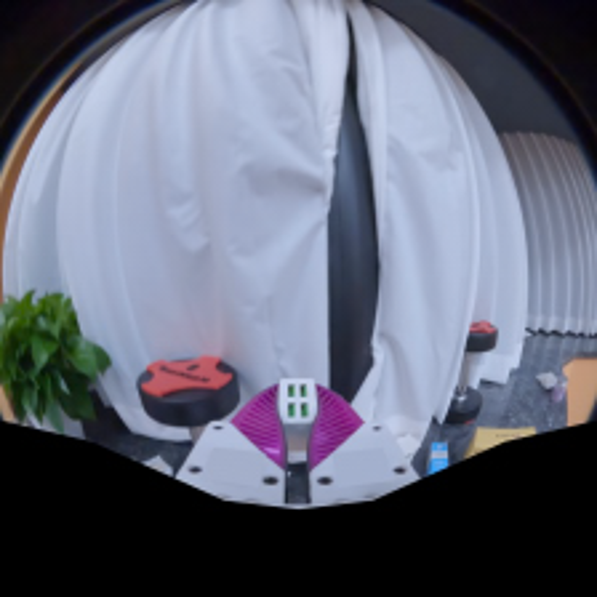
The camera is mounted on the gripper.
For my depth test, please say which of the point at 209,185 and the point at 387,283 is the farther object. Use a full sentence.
Comparing the point at 209,185 with the point at 387,283, the object at greater depth is the point at 387,283.
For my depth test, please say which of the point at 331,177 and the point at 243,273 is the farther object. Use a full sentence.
Comparing the point at 331,177 with the point at 243,273, the object at greater depth is the point at 331,177.
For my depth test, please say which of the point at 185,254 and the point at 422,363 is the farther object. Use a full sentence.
Comparing the point at 185,254 with the point at 422,363, the object at greater depth is the point at 422,363.
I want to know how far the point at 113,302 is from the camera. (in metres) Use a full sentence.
Measured from the camera, the point at 113,302 is 0.302 m away.
